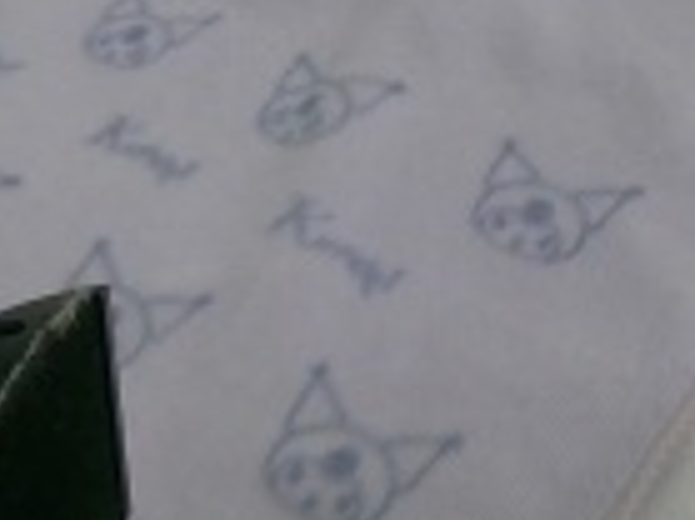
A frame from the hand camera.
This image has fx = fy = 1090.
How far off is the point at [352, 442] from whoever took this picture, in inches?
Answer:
6.7 inches.
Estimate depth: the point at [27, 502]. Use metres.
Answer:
0.083 metres.
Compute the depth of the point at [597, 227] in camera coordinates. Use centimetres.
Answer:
19.2 centimetres.
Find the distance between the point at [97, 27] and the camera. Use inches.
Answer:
10.0 inches.
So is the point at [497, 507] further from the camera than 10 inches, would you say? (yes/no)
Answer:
No.
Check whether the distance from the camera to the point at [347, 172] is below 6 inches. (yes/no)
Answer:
No.
